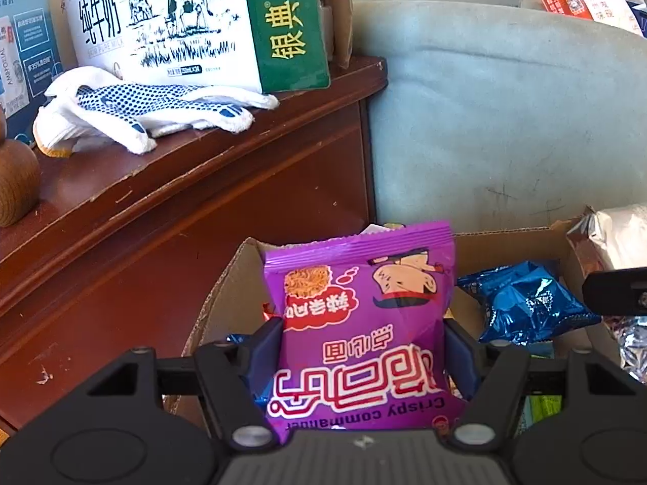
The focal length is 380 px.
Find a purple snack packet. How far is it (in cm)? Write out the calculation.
Position in the image: (363, 304)
Edge pixels: (283, 338), (443, 327)
Apparent size = √((443 - 283)² + (338 - 327)²) = 160 px
Actual size ≈ 5.9 cm
Distance from the camera = focal length · actual size / apparent size = 380 · 5.9 / 160 = 14.0 cm
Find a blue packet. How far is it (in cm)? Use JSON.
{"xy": [529, 308], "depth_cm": 23.5}
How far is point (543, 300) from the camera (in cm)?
23.3
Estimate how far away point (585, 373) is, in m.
0.073
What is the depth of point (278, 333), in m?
0.135
